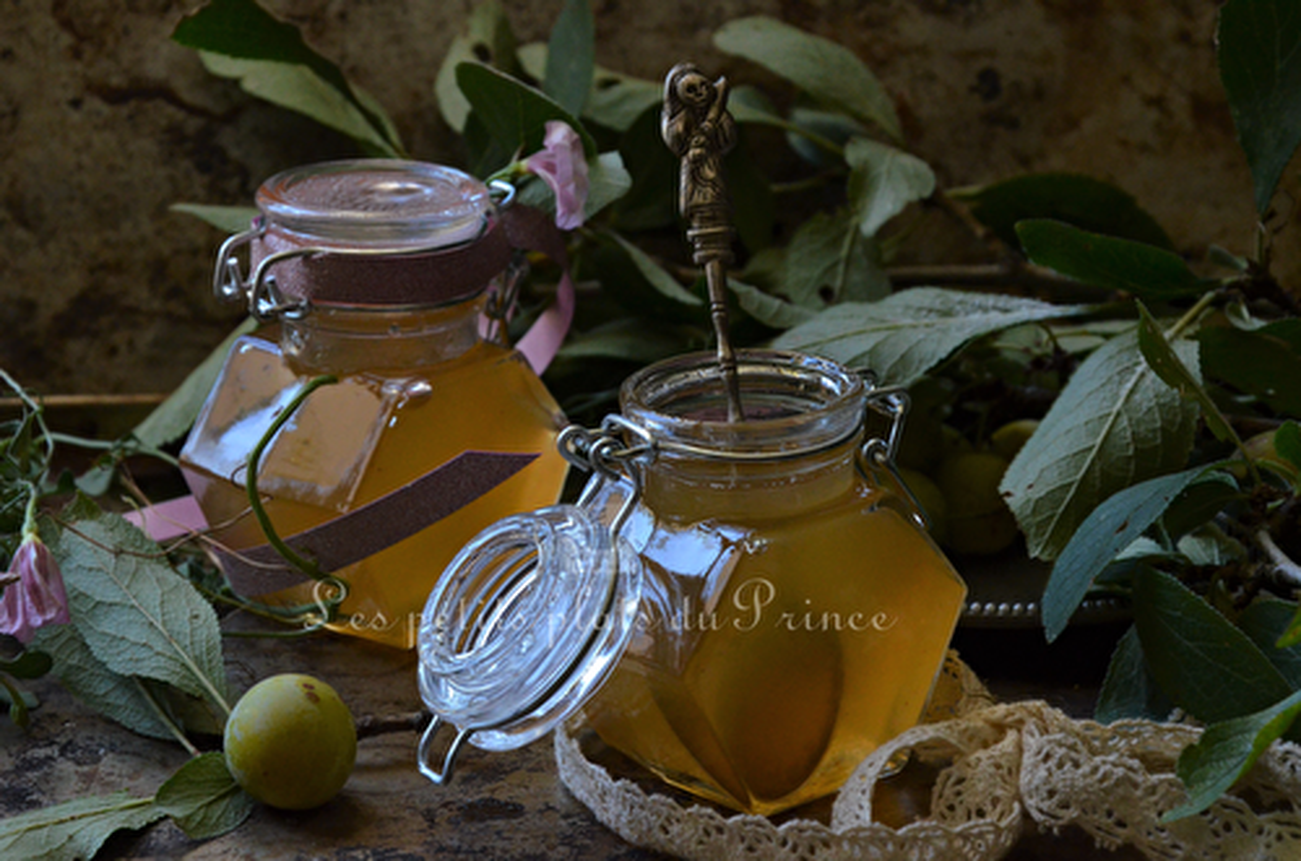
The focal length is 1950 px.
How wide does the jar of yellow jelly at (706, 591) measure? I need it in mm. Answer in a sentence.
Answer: Measured across, the jar of yellow jelly at (706, 591) comes to 92 mm.
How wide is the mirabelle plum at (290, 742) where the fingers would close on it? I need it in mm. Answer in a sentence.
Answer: The width of the mirabelle plum at (290, 742) is 27 mm.
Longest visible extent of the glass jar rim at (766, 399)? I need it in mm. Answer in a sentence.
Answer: Physically, the glass jar rim at (766, 399) is about 52 mm in length.
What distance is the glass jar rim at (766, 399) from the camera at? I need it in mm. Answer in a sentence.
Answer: The glass jar rim at (766, 399) is at a depth of 423 mm.
